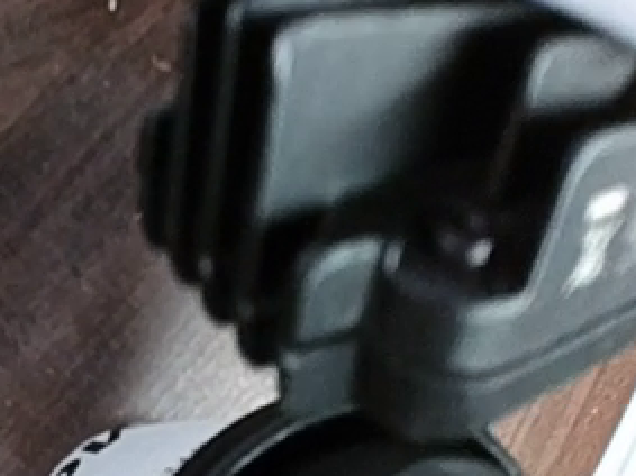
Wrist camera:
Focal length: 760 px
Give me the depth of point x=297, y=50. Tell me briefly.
Looks like 4.0 centimeters.

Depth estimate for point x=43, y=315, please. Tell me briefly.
The camera is 19.5 centimeters from point x=43, y=315.

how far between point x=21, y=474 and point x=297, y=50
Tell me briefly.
Roughly 17.9 centimeters.

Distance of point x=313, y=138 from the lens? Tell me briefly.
I'd say 4.3 centimeters.

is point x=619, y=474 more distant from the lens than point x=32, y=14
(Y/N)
Y

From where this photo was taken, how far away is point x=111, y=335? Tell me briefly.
Approximately 20.5 centimeters.

